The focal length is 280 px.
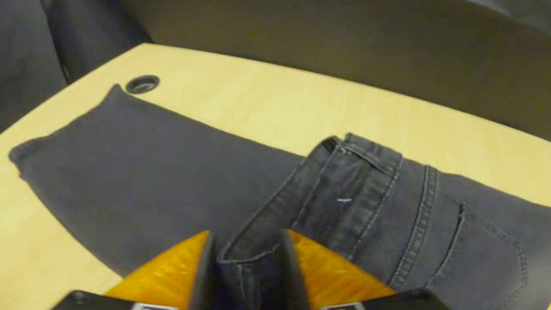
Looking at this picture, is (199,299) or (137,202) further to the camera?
(137,202)

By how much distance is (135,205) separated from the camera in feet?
0.70

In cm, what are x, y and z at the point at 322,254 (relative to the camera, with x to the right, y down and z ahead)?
(2.3, 5.4, 12.1)

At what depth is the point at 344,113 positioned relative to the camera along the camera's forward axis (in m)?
0.35

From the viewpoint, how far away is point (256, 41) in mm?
395

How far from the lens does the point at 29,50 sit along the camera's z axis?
0.34m

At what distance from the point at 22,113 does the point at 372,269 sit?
2.784ft

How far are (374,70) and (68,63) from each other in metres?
0.67

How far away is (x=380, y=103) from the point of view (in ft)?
1.21

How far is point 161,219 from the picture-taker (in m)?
0.20

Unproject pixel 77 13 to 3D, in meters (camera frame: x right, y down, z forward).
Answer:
(-0.424, -0.337, 0.394)

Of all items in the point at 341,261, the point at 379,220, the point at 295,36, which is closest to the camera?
the point at 341,261

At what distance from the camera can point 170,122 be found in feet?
0.98

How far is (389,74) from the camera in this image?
1.197ft

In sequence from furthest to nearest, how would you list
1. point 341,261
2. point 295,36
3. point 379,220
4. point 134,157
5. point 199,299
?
point 295,36 > point 134,157 > point 379,220 > point 341,261 > point 199,299

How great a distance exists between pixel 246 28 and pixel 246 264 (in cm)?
36.9

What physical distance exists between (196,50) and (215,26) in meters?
0.09

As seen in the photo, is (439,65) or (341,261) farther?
(439,65)

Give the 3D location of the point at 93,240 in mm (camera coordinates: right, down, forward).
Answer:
(-149, 87, 183)

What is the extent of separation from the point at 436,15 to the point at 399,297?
0.34m

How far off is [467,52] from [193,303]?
40.5 cm

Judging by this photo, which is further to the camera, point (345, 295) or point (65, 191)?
point (65, 191)

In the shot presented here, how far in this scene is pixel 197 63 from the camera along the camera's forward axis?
42.9 cm
